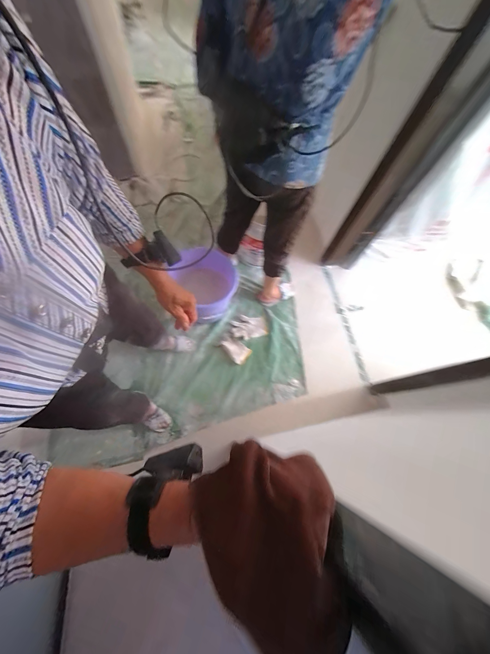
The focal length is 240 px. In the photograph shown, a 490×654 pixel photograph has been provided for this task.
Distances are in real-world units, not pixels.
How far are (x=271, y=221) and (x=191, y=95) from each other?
1942mm

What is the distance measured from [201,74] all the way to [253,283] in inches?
35.86

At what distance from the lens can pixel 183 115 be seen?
1989 millimetres

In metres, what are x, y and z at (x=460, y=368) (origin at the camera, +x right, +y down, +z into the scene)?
(0.735, 0.142, 0.805)

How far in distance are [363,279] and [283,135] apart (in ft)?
4.523

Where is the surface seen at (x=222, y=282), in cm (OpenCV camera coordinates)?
(-12.2, -24.0, 128.3)

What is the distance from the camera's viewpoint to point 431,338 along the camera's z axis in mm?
1667

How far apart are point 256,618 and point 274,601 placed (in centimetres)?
1.4

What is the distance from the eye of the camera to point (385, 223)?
1185 mm

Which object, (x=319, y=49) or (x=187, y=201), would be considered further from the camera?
(x=187, y=201)

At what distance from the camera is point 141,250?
1.432 ft

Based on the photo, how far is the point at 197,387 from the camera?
117.1 cm

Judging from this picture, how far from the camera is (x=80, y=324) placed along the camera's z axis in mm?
262

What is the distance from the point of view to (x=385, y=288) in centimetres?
168.4

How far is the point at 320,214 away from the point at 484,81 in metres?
0.846

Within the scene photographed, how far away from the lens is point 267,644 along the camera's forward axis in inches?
5.80

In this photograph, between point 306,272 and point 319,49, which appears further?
point 306,272

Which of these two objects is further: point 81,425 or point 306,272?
point 306,272

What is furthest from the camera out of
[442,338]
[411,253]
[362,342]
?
[362,342]

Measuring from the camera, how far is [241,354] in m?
1.271

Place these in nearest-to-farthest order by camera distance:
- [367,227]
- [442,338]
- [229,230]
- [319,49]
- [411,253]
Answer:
[319,49], [229,230], [367,227], [411,253], [442,338]

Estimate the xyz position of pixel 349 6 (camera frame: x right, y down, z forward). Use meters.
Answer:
(0.184, -0.564, 0.416)

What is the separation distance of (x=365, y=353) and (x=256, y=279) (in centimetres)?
110.3
